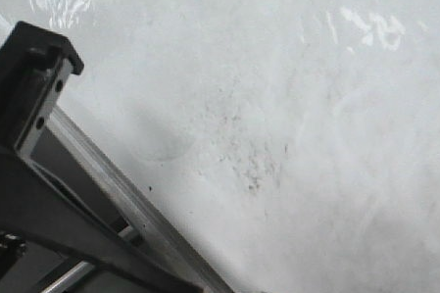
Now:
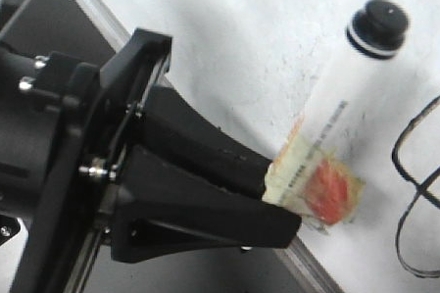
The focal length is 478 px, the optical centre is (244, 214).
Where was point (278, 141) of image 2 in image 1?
[208, 190]
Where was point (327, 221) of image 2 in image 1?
moved
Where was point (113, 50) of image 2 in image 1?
[47, 127]
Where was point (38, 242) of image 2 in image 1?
moved
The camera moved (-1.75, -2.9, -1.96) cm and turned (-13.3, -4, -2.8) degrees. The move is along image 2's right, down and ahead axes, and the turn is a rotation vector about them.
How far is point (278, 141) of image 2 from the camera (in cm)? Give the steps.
Same point in image 1: (208, 190)
Lens distortion: small
With the camera's turn undone = (208, 190) rotated by (13.3, 4, 2.8) degrees = (245, 75)
Parallax in y = 75 - 141 = -66 px
Pixels from centre = 75 - 214 = -139 px
Depth = (focal length * move down - pixels from centre * move ahead) / parallax = (478 * (-2.9) - (-139) * (-1.96)) / (-66) = (-1386.2 - 272.44) / (-66) = -1658.64 / (-66) = 25.1 cm
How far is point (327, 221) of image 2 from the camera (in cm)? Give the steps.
Same point in image 1: it moved, so can't triangulate
Depth by eye: about 18.2 cm
